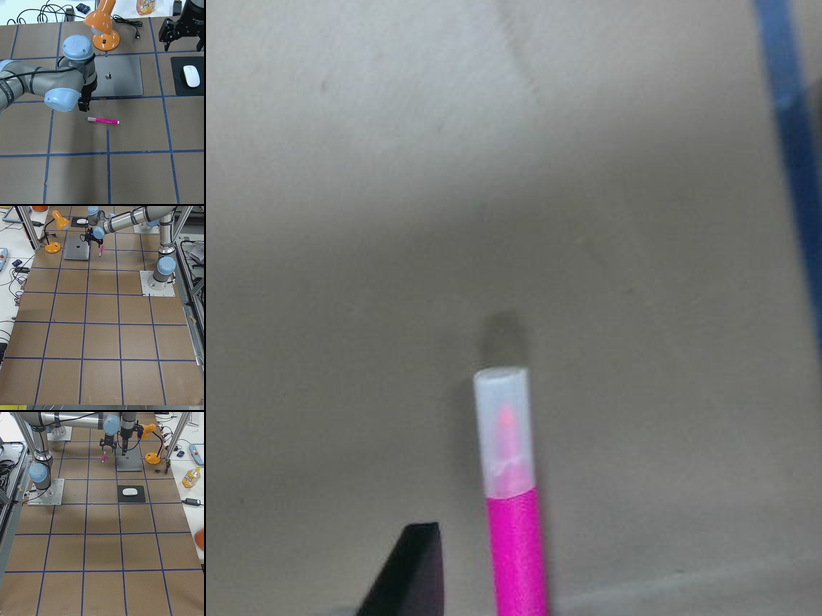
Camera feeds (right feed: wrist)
Moving forward 66 millimeters along where it's aimed, does the hand stay short of the pen near (515, 522)?
no
Figure out whether the pen near (515, 522) lies left or right of the hand.
left
